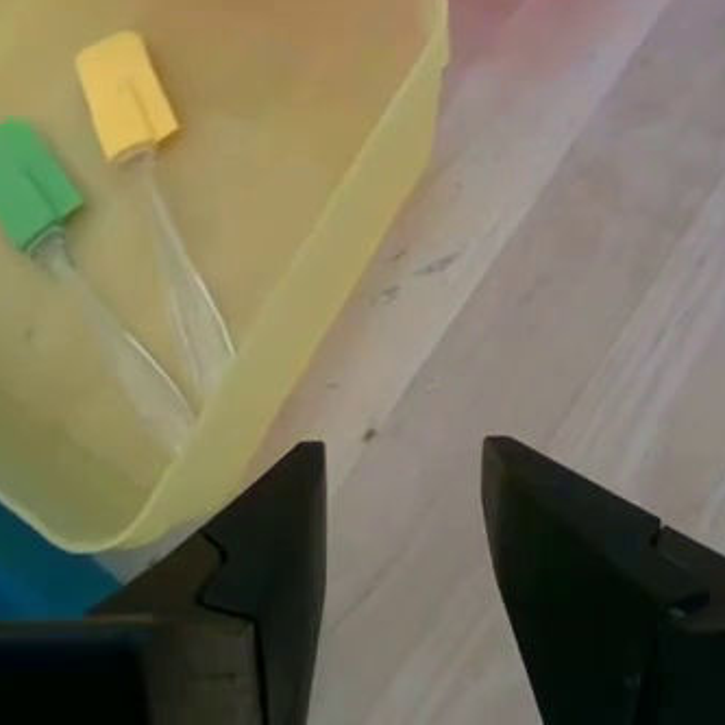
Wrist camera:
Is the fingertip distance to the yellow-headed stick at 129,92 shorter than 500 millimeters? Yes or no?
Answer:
yes
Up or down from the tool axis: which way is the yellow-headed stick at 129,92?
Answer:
up
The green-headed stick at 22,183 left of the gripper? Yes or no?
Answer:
yes
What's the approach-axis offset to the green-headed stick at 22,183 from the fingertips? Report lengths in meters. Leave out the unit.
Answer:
0.190
